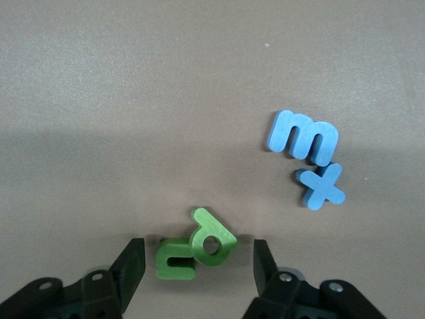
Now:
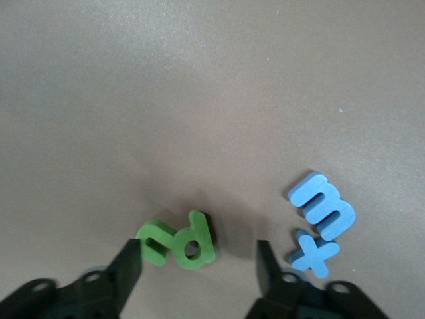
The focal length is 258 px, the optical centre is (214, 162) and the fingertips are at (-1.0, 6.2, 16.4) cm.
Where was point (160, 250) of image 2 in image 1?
[185, 264]
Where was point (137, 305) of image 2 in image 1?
out of view
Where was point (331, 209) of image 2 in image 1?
[311, 135]
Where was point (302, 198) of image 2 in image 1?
[280, 141]
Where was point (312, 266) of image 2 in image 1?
[327, 197]
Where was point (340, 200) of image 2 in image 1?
[314, 123]
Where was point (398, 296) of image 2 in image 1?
[418, 179]
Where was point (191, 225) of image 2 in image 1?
[199, 224]
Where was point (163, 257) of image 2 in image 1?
[192, 269]
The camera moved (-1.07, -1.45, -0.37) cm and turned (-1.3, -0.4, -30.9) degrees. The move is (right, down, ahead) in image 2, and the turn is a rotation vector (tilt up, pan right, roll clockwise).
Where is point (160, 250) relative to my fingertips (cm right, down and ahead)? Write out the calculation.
Same point in image 1: (185, 264)
Lens distortion: small
Without the rotation = (185, 264) rotated by (1.3, 0.4, 30.9) degrees = (141, 229)
Shift in y = 229 − 250 = -21 px
Pixels from centre = 229 − 162 = 67 px
Depth = (focal length × move down − pixels from centre × move ahead) / shift = (258 × (-1.45) − 67 × (-0.37)) / (-21) = (-374.1 − (-24.79)) / (-21) = -349.31 / (-21) = 16.6 cm
Right of the camera = (x − centre x) × depth / focal length = (160 − 214) × 16.6 / 258 = -3.5 cm
Down from the camera = (y − centre y) × depth / focal length = (250 − 162) × 16.6 / 258 = 5.7 cm
Offset = (right, down, depth) − fingertips = (-3.5, 5.7, 16.6) − (-1.0, 6.2, 16.4) = (-2.5, -0.5, 0.2) cm
Between the fingers? maybe
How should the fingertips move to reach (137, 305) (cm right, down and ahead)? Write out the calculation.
Same point in image 1: out of view, so can't triangulate
Estimated depth ≈ 17.3 cm
Right of the camera = (x − centre x) × depth / focal length = (137 − 214) × 17.3 / 258 = -5.2 cm
Down from the camera = (y − centre y) × depth / focal length = (305 − 162) × 17.3 / 258 = 9.6 cm
Offset = (right, down, depth) − fingertips = (-5.2, 9.6, 17.3) − (-1.0, 6.2, 16.4) = (-4.2, 3.4, 0.9) cm
Between the fingers? no
